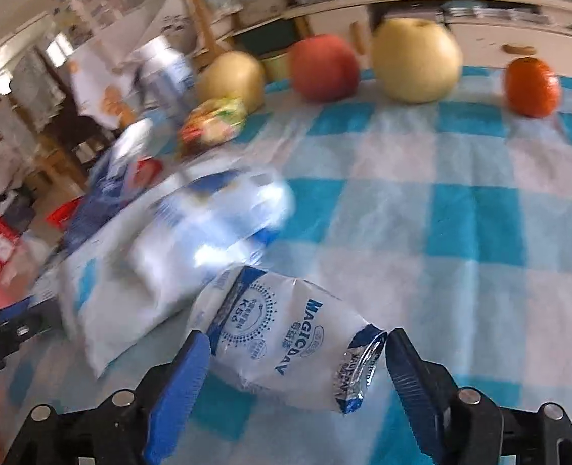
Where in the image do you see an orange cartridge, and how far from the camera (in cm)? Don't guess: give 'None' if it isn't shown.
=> None
Find a crinkled white-and-blue plastic wrapper and give the pixel. Don't guess: give 'None' if it isn't shown.
=> [289, 341]
